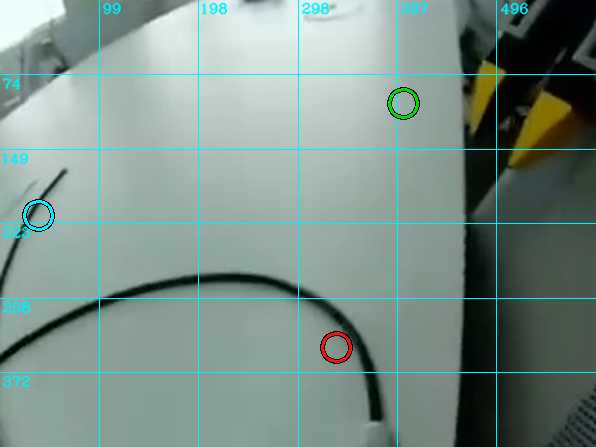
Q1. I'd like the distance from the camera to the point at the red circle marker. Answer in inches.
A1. Maybe 9.1 inches.

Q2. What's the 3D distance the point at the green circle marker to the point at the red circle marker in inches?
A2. Roughly 13.7 inches.

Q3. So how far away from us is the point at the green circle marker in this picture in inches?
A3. Close to 18.6 inches.

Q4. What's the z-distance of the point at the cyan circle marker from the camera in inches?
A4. 16.7 inches.

